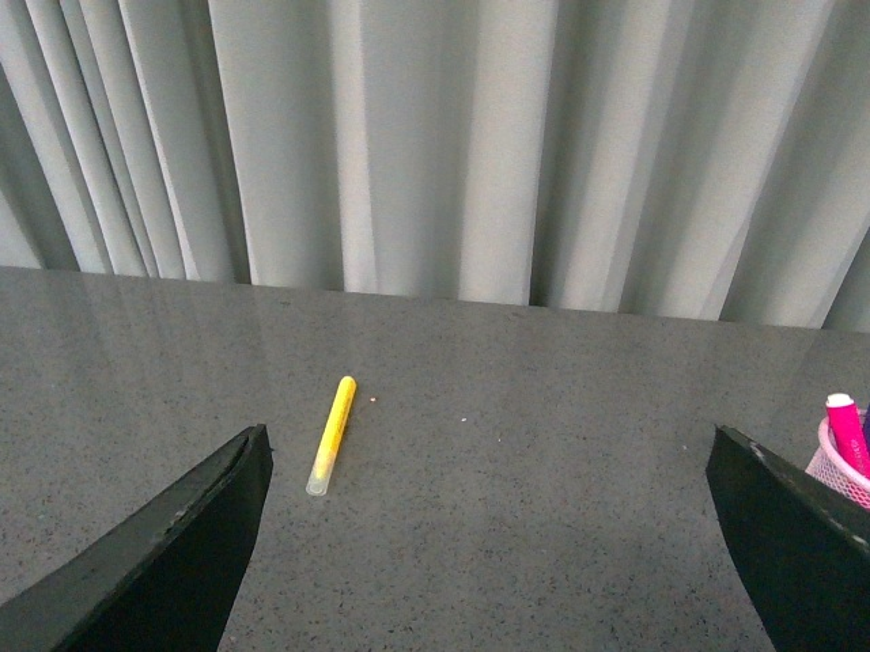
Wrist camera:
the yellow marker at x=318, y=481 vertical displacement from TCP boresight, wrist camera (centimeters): 23.3 down
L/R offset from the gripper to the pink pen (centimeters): 25.0 right
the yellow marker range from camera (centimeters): 41.1
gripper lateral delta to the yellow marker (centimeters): 9.7 left
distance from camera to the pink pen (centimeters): 33.8
